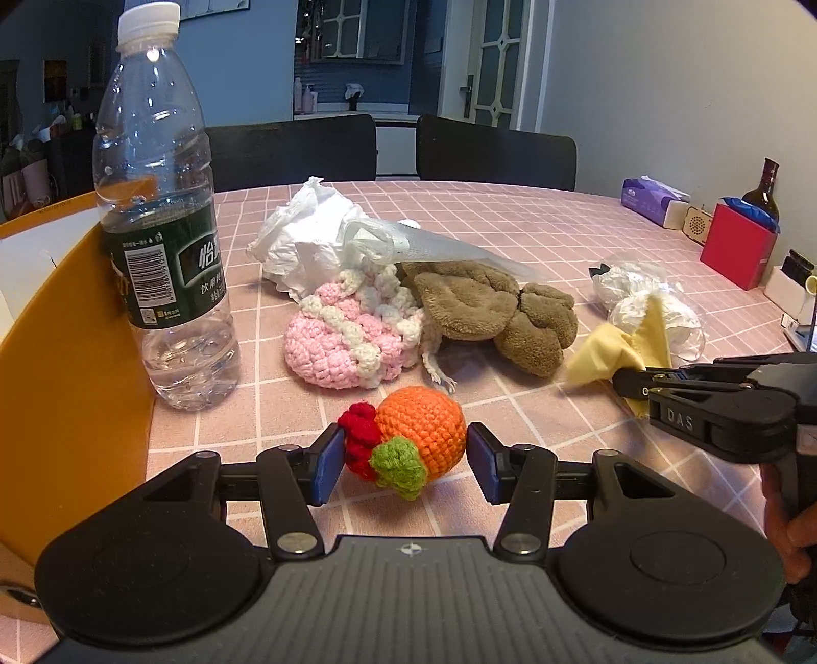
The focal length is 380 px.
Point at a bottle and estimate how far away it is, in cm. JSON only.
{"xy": [151, 146], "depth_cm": 11.8}
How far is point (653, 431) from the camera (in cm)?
21.1
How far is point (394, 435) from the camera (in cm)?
13.6
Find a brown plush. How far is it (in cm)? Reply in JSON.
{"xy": [472, 301], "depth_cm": 22.7}
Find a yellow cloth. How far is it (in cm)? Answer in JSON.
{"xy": [608, 349], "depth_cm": 22.1}
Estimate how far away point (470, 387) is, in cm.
23.6
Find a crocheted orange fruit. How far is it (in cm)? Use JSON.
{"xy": [404, 443], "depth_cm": 13.0}
